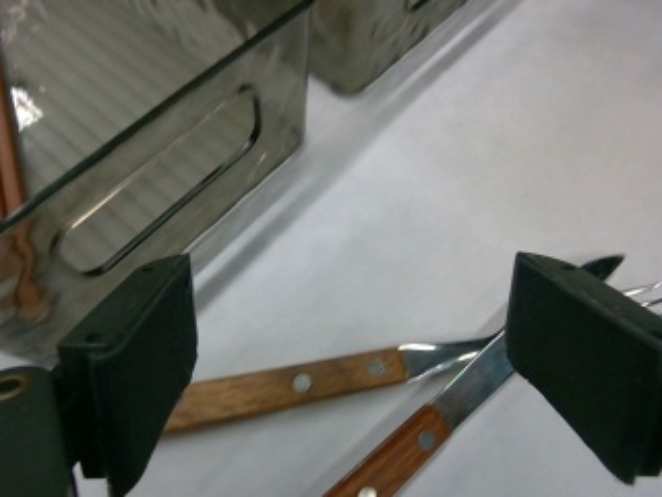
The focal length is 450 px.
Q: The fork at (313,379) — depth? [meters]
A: approximately 0.159 metres
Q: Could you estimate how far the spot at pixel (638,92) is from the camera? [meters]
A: approximately 0.247 metres
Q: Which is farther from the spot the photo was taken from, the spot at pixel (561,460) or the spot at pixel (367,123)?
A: the spot at pixel (367,123)
